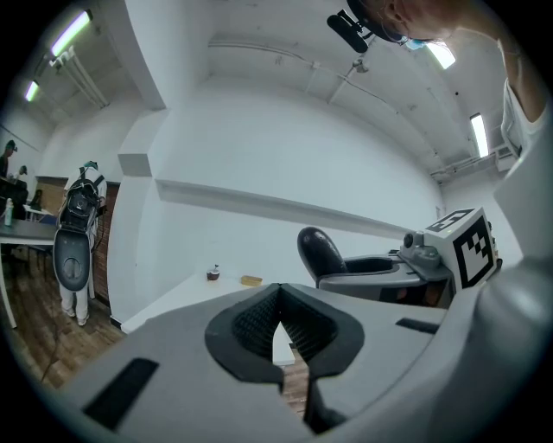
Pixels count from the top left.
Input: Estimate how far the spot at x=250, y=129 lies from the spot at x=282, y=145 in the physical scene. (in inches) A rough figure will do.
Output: 15
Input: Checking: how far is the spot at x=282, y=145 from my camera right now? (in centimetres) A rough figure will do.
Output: 119
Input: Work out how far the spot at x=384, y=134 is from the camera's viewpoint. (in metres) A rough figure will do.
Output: 1.70
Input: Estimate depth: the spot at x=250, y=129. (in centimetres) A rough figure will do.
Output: 114
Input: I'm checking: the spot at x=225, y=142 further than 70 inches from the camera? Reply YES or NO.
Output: NO
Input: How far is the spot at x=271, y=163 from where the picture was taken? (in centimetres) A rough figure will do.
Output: 113
